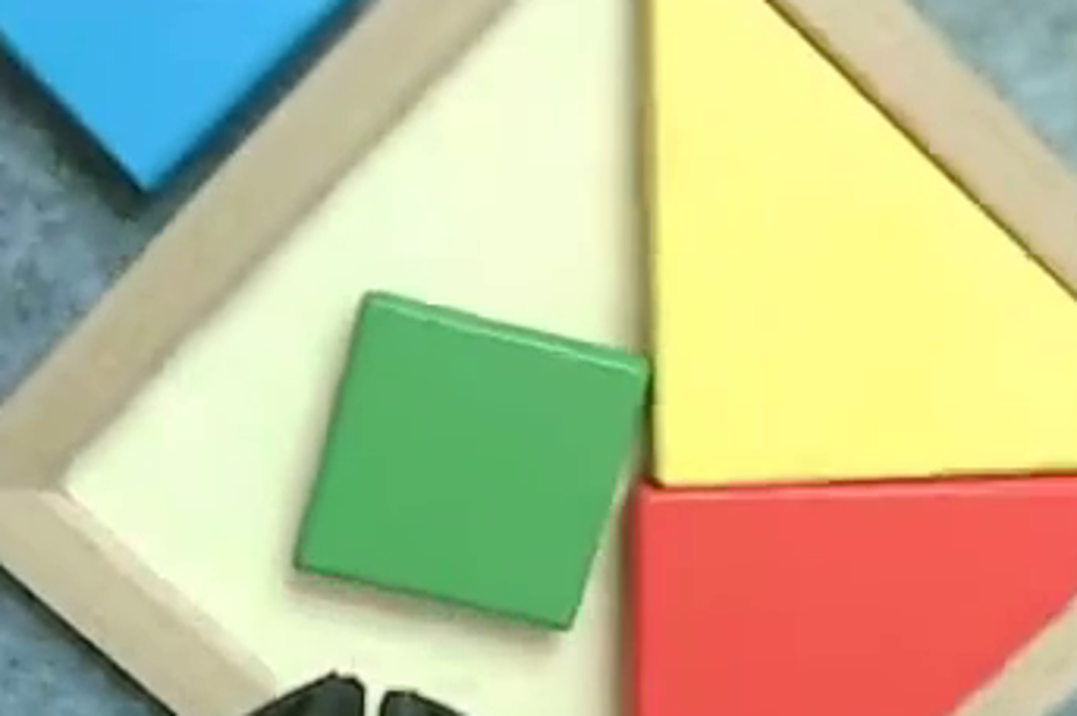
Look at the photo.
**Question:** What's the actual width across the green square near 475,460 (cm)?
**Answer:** 3.6 centimetres

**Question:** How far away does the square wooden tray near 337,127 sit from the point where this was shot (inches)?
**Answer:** 6.5 inches

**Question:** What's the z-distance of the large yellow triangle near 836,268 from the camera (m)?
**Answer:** 0.165 metres

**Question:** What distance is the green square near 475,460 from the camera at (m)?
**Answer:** 0.170 metres

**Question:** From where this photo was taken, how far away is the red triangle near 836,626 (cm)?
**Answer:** 17.2 centimetres

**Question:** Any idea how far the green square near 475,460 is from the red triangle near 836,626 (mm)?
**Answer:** 48 millimetres

